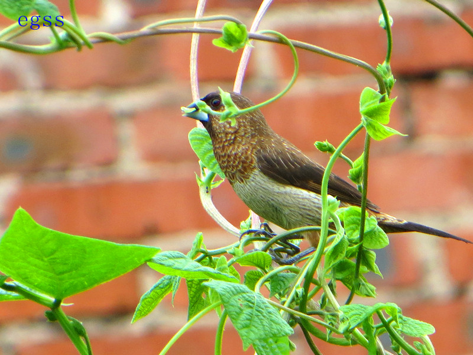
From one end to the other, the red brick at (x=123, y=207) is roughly 20.6 cm.
